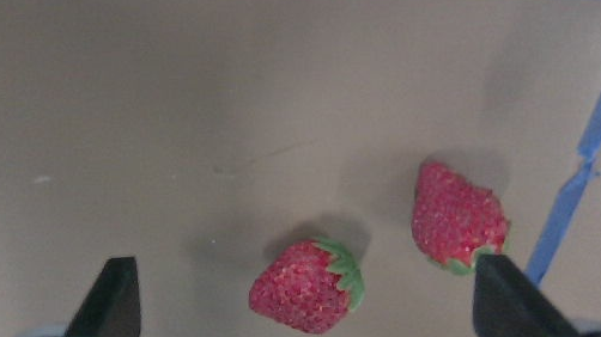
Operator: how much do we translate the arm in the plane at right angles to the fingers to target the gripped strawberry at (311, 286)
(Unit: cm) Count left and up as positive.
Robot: (-0.4, -1.7)
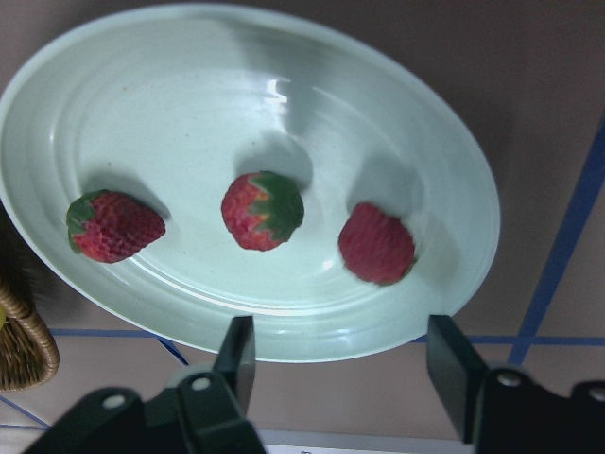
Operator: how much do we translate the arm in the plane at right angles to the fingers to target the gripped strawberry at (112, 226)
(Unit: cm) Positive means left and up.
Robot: (+9.4, +3.3)
